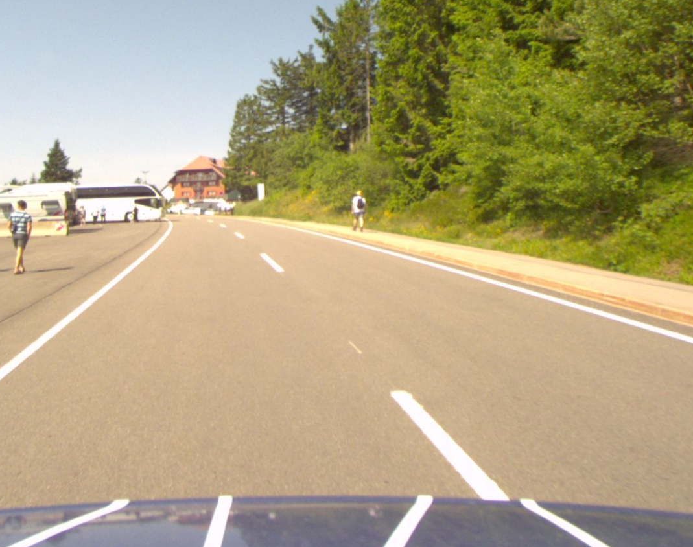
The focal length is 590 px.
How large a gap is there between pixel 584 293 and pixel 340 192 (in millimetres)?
27429

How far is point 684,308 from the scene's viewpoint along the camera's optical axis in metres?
8.95

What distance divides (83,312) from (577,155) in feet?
40.9

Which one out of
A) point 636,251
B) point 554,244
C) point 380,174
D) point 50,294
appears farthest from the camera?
point 380,174

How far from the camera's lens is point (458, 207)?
22314 millimetres

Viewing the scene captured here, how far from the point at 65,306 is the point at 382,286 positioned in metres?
5.64

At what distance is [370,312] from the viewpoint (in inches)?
344

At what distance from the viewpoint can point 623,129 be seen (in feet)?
44.1

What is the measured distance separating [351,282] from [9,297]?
21.0 feet

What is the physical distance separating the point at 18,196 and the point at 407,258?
2517 cm

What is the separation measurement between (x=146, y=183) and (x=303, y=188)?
14.5m

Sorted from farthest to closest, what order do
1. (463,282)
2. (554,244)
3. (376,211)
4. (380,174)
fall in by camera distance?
(380,174), (376,211), (554,244), (463,282)

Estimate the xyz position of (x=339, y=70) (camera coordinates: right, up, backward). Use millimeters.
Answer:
(-945, 16887, -48236)

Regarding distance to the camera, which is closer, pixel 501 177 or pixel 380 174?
pixel 501 177

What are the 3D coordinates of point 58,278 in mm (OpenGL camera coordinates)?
(-6596, -154, -12484)

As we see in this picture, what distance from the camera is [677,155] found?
14.3 m

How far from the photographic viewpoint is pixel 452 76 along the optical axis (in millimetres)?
29377

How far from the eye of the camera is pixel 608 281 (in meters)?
11.9

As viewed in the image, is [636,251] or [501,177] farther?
[501,177]

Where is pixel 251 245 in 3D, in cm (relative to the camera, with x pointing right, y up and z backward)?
(-345, 98, -2031)

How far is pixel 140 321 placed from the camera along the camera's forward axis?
7.97 m

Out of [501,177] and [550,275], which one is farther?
[501,177]

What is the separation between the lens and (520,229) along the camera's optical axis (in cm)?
1884
